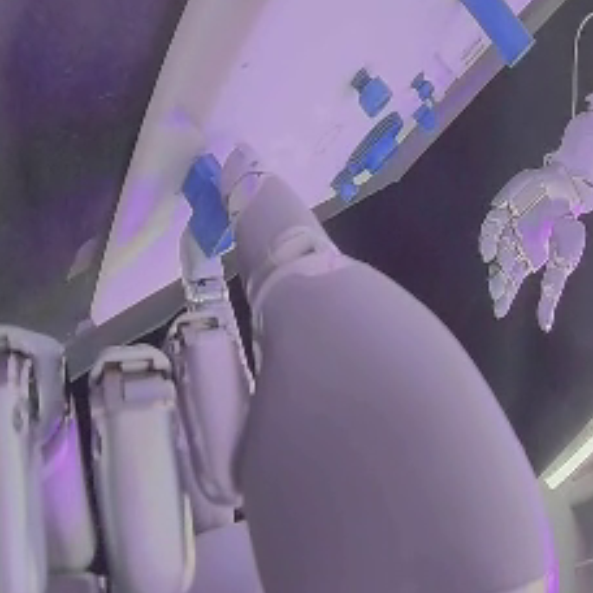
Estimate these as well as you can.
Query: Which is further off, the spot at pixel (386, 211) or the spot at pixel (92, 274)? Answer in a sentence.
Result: The spot at pixel (386, 211) sits farther back.
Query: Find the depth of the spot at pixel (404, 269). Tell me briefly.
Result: About 1.160m from the camera.
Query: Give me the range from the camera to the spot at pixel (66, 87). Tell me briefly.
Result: Roughly 0.064m from the viewpoint.
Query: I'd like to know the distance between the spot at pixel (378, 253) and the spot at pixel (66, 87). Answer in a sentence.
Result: It comes to 1.152m.
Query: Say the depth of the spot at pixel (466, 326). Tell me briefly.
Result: Roughly 1.160m from the viewpoint.
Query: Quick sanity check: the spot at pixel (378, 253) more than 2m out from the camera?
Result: No.
